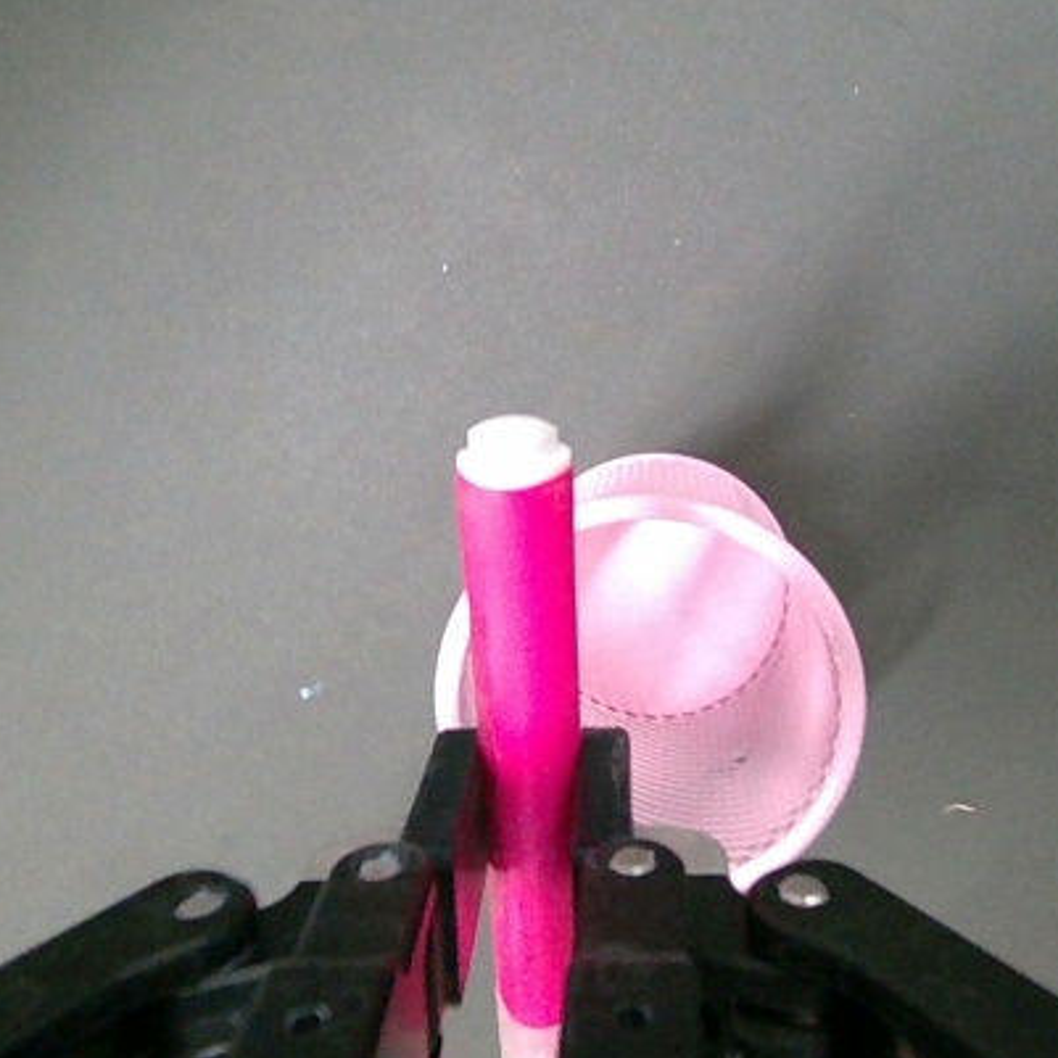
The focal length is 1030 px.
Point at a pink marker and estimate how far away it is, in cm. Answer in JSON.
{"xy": [513, 465], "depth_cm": 13.3}
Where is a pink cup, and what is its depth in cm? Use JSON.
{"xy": [716, 642], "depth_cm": 30.2}
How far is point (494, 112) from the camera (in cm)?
29.2
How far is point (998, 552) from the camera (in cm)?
29.7
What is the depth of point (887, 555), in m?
0.300
